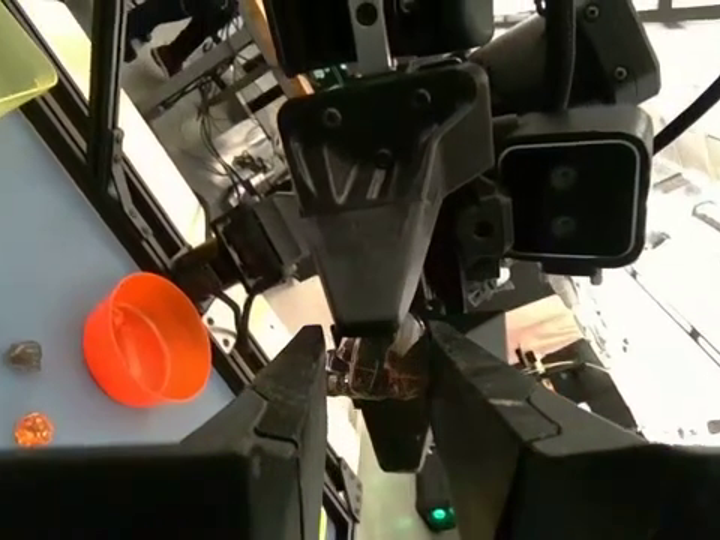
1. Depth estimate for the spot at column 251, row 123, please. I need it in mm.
Looks like 2885 mm.
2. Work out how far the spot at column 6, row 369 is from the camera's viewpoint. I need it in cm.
Close to 31.4 cm.
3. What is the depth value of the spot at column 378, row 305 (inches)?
4.1 in.
